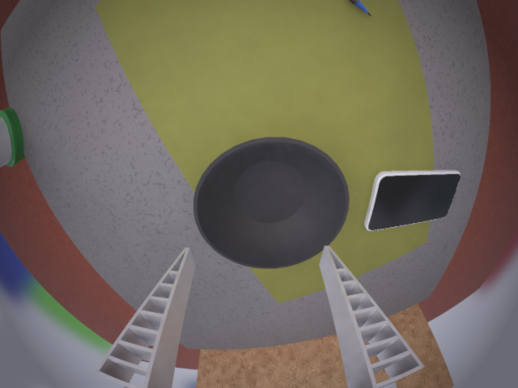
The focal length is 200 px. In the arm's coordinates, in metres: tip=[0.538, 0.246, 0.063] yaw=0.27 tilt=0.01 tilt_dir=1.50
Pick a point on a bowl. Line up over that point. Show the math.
Bowl: pixel (271, 202)
Where the gripper would land: (256, 192)
Offset right in the picture ≈ 0.014 m
Offset up in the picture ≈ -0.011 m
Picture right, in the arm's axes = (cos(yaw), sin(yaw)) = (cos(0.27), sin(0.27)) = (0.964, 0.267)
Picture up, in the arm's axes = (-sin(yaw), cos(yaw)) = (-0.267, 0.964)
Move = offset right × picture right + offset up × picture up = 0.014 × (0.964, 0.267) + (-0.011) × (-0.267, 0.964) = (0.016, -0.007) m
Goal = tip + move = (0.538, 0.246) + (0.016, -0.007) = (0.554, 0.239) m
Length of the move = √(0.016² + (-0.007)²) = 0.017 m
Lined up before the move (within 0.02 m)? 0.017 < 0.02, so yes
